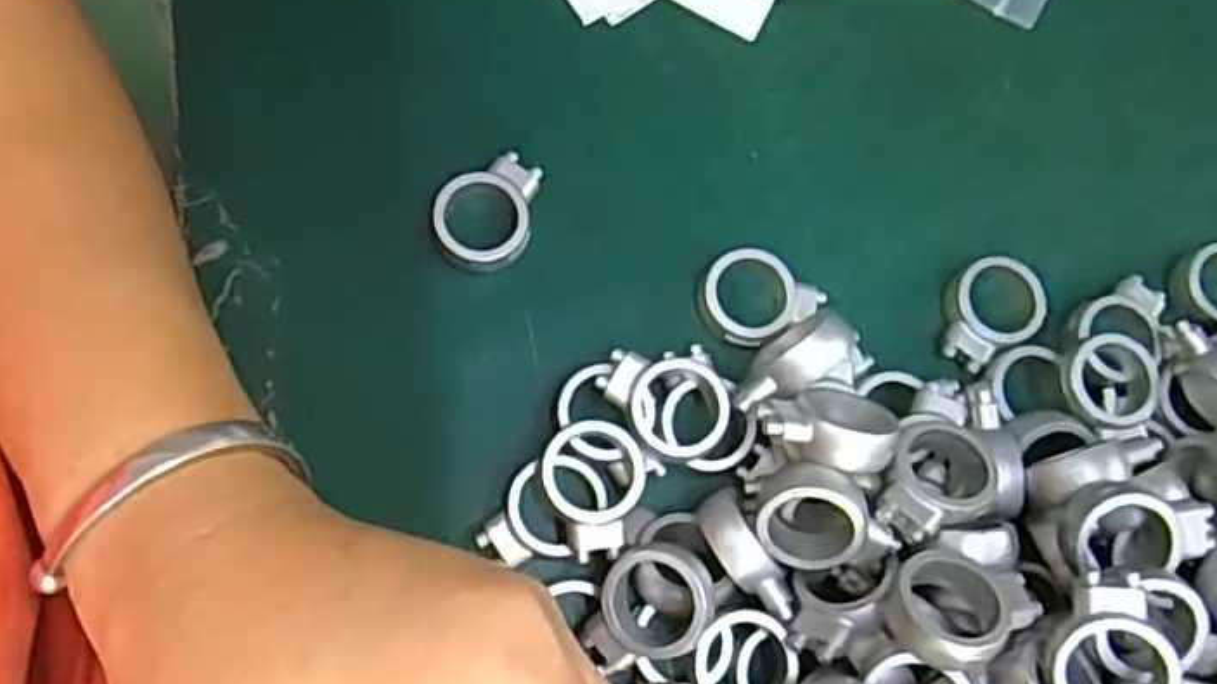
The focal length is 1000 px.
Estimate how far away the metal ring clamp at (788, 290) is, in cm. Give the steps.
Edges: (717, 257), (789, 328)
Real span: about 2.8 cm
Apparent span = sqrt((789 - 717)^2 + (328 - 257)^2) = 101 px
Distance = focal length * real span / apparent span = 1000 * 2.8 / 101 = 27.7 cm
